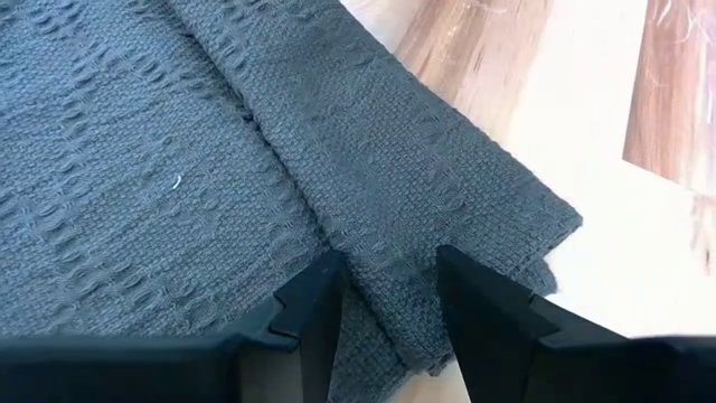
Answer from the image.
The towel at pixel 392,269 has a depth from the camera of 11 cm.
